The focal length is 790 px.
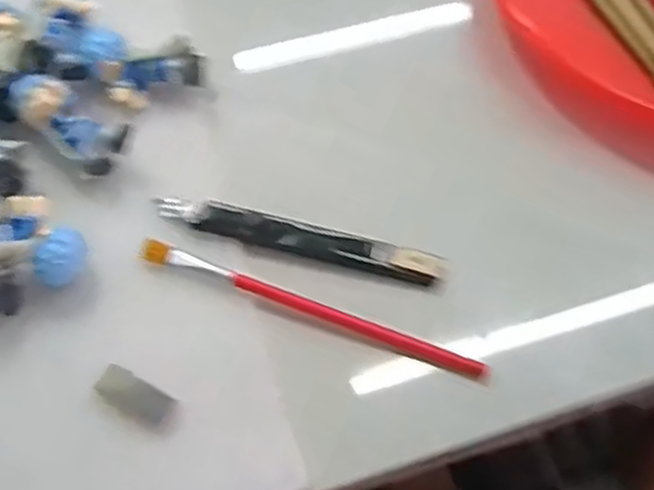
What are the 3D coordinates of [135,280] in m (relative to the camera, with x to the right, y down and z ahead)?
(-0.089, 0.017, 0.368)

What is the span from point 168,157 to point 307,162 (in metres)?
0.072

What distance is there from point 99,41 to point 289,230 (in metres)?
0.139

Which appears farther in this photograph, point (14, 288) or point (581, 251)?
point (581, 251)

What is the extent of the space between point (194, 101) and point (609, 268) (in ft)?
0.750

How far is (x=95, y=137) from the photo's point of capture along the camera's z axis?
38.1cm

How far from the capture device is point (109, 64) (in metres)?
0.402

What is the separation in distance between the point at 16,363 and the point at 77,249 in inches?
2.24

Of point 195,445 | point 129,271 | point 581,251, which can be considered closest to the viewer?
point 195,445

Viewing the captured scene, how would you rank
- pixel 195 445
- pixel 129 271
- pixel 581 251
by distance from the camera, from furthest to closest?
pixel 581 251 > pixel 129 271 > pixel 195 445

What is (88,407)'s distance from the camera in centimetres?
33.9

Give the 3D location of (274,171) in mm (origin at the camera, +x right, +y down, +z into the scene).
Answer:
(-27, -39, 417)

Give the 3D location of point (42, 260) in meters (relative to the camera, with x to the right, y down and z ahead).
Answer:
(-0.124, 0.007, 0.345)

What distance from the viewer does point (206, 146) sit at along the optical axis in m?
0.407

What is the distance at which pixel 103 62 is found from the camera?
40.1 cm

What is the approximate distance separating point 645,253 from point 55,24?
31.5cm

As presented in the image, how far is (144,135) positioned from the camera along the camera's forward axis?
401 mm

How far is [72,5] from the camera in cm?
40.3

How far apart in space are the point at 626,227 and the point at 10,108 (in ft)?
1.025

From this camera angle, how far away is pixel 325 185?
421 mm

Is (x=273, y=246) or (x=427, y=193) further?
(x=427, y=193)

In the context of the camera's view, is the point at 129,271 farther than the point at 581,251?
No

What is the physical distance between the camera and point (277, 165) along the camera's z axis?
417 mm
